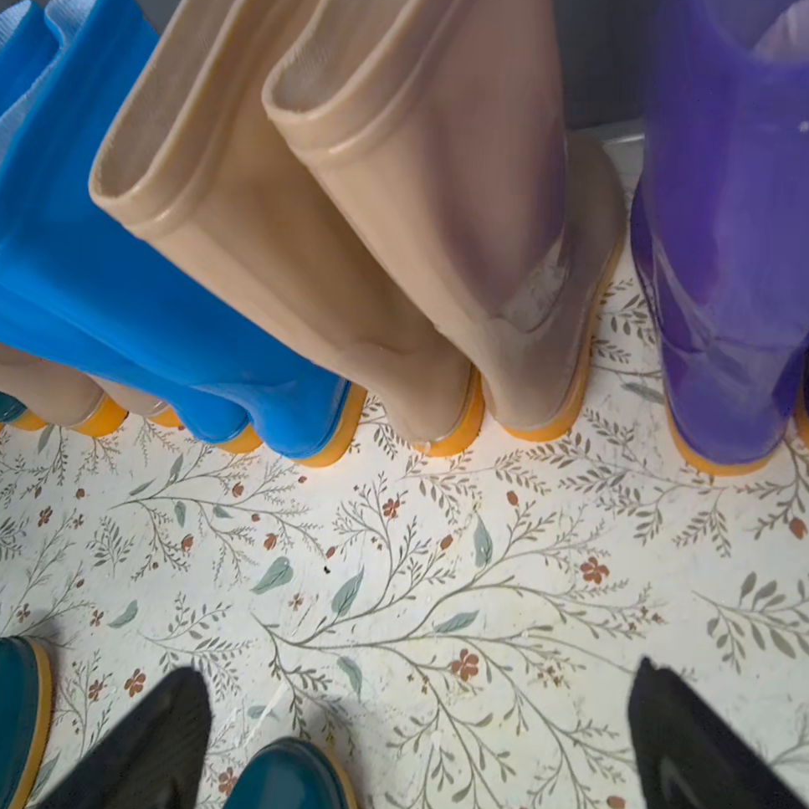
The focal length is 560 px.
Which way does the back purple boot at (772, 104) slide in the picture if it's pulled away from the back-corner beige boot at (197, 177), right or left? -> right
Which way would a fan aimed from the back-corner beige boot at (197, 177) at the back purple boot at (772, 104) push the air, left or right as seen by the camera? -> right
